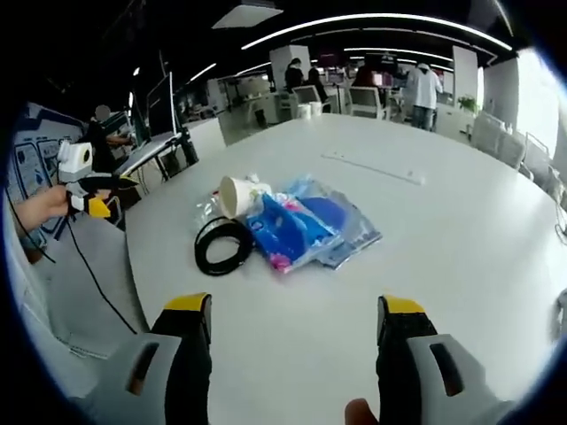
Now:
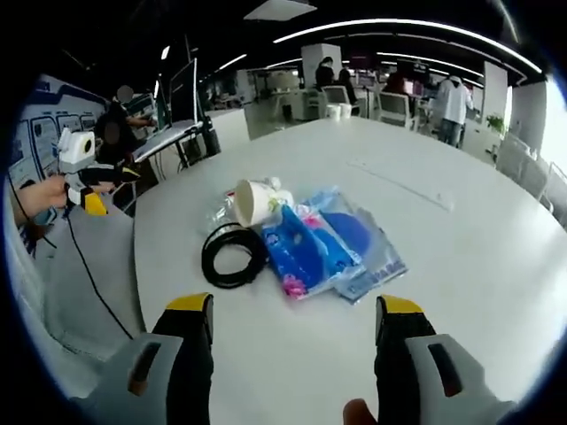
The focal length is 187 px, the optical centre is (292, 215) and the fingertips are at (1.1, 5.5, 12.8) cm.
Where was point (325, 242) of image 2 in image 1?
[304, 220]
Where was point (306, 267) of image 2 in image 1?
[288, 244]
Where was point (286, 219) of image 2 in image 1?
[267, 206]
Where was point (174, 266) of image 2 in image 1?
[170, 265]
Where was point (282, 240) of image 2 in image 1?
[265, 225]
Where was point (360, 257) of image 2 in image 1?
[337, 230]
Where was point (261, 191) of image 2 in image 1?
[242, 185]
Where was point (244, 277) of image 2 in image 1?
[235, 263]
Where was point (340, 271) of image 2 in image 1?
[319, 241]
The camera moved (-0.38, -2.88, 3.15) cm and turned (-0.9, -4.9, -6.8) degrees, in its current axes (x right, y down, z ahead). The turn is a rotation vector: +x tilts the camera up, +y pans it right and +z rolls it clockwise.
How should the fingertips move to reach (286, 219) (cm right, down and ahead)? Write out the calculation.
Match in image 1: (267, 206)
Lens distortion: small
Corrected for the turn = (267, 206) rotated by (0.9, 4.9, 6.8) degrees = (284, 201)
Disparity in y = 201 - 219 = -18 px
Pixels from centre = 201 - 215 = -14 px
Depth = (focal length * move down - pixels from centre * move ahead) / disparity = (187 * (-2.88) - (-14) * 3.15) / (-18) = (-538.56 - (-44.1)) / (-18) = -494.46 / (-18) = 27.5 cm
Right of the camera = (x - centre x) * depth / focal length = (286 - 292) * 27.5 / 187 = -0.9 cm
Down from the camera = (y - centre y) * depth / focal length = (219 - 215) * 27.5 / 187 = 0.6 cm
From the fingertips = (right, down, depth) - fingertips = (-0.9, 0.6, 27.5) - (1.1, 5.5, 12.8) = (-2.0, -4.9, 14.7) cm
Between the fingers? no
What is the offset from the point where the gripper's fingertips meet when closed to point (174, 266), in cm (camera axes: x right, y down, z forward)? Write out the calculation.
Match in image 1: (170, 265)
Lens distortion: too large to triangulate
Estimated depth ≈ 27.1 cm
Right of the camera ≈ -20.5 cm
Down from the camera ≈ 8.9 cm
From the fingertips = (right, down, depth) - fingertips = (-20.5, 8.9, 27.1) - (1.1, 5.5, 12.8) = (-21.6, 3.4, 14.3) cm
Between the fingers? no
